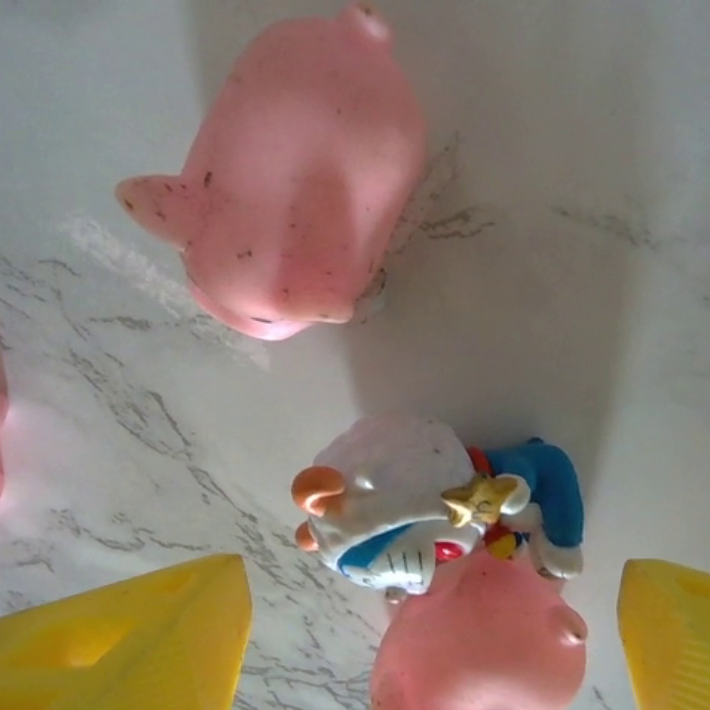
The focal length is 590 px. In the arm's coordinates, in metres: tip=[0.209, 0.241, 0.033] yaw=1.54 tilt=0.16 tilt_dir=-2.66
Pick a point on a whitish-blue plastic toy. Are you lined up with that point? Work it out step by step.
Whitish-blue plastic toy: pixel (431, 513)
Going straight down, the gripper lands at: (434, 586)
Error right in the picture ~ 0.001 m
Error up in the picture ~ 0.016 m
Picture right, in the arm's axes = (cos(yaw), sin(yaw)) = (cos(1.54), sin(1.54)) = (0.031, 1.000)
Picture up, in the arm's axes = (-sin(yaw), cos(yaw)) = (-1.000, 0.031)
Move = error right * picture right + error up * picture up = 0.001 * (0.031, 1.000) + 0.016 * (-1.000, 0.031) = (-0.016, 0.001) m
New position = tip + move = (0.209, 0.241) + (-0.016, 0.001) = (0.193, 0.242) m
Length of the move = sqrt((-0.016)**2 + 0.001**2) = 0.016 m
Lined up (within 0.02 m)? 0.016 < 0.02, so yes
